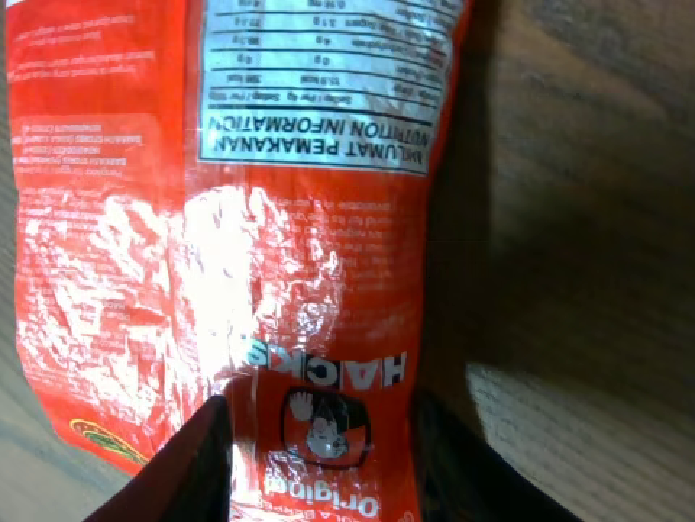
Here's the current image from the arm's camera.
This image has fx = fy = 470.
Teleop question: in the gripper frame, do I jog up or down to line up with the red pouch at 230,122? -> Up
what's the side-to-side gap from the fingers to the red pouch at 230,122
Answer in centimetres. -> Left 1.3 centimetres
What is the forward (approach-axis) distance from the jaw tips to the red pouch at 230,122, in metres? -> 0.010 metres
